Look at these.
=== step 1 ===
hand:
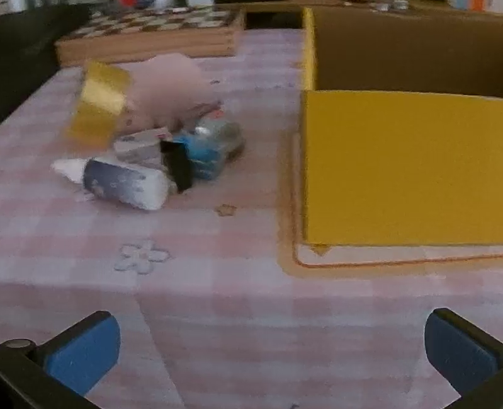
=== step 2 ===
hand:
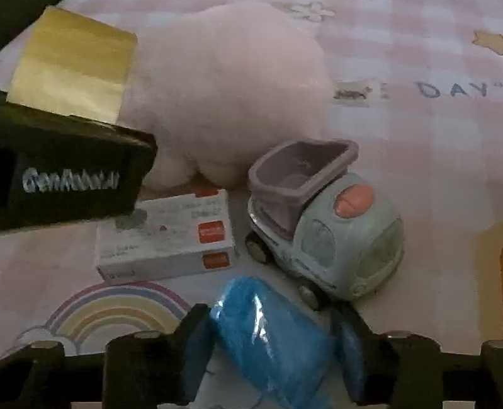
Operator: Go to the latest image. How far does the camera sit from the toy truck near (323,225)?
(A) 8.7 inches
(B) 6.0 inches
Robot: B
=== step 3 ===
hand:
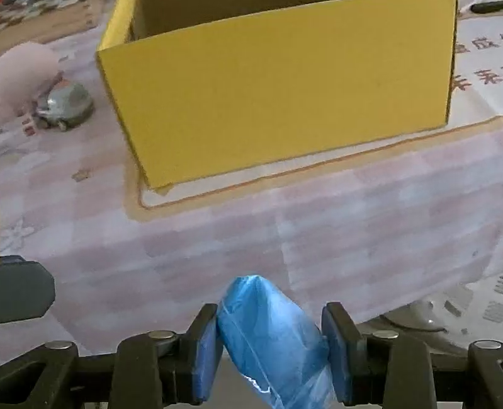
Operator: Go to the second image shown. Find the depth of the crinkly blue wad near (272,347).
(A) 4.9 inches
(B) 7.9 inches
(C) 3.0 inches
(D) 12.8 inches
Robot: A
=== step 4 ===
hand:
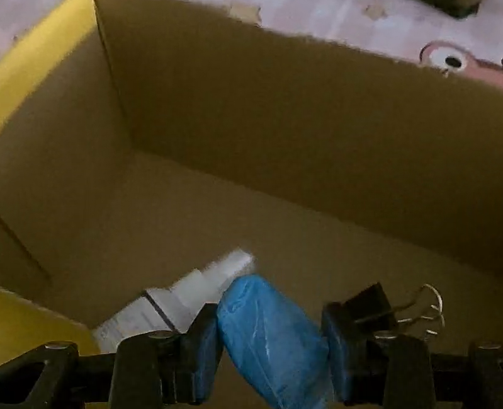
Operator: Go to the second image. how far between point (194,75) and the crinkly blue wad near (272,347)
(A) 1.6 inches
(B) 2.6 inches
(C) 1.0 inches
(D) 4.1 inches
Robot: D
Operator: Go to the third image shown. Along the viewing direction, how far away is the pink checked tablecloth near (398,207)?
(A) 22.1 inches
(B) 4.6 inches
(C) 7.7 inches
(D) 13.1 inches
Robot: D
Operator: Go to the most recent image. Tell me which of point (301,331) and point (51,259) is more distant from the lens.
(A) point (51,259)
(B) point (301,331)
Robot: A
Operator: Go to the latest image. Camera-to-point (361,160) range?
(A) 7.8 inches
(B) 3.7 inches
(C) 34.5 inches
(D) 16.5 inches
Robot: A
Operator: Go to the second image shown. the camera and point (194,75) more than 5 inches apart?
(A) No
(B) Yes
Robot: B
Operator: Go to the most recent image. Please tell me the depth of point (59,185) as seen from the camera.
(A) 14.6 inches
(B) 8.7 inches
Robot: B
